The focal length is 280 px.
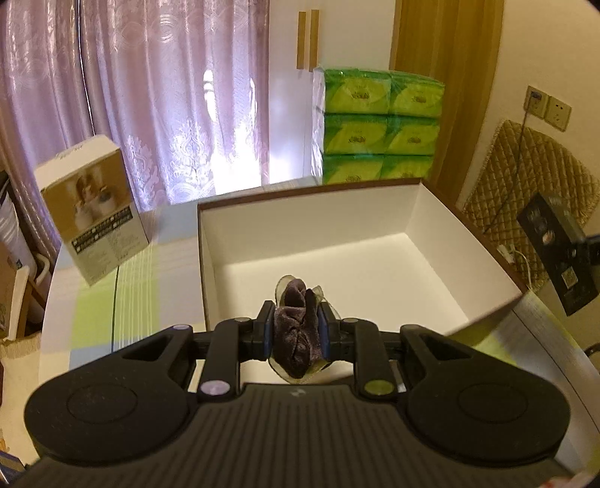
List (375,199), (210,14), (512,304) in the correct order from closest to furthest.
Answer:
(512,304), (375,199), (210,14)

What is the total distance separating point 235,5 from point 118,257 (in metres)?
1.14

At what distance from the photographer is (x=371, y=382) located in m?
0.06

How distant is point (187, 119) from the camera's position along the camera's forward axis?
45.08 inches

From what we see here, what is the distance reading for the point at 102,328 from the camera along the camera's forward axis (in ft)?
1.01

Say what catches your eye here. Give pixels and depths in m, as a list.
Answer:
- checked tablecloth [124, 285]: 0.367 m

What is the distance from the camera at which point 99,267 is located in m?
0.36

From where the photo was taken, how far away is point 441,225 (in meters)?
0.39

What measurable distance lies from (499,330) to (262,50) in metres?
1.31

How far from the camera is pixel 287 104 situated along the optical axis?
115.6 cm

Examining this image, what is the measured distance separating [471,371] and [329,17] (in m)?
0.90

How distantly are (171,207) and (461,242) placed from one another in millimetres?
519

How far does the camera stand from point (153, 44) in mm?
859

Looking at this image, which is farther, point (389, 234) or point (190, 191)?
point (190, 191)

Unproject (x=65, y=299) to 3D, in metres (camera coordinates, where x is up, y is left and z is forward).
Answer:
(-0.096, 0.375, 0.327)

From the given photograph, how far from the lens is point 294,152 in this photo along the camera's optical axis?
1.34 metres

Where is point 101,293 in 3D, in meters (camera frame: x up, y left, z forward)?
(-0.083, 0.304, 0.350)

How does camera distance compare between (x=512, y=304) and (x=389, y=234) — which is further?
(x=389, y=234)
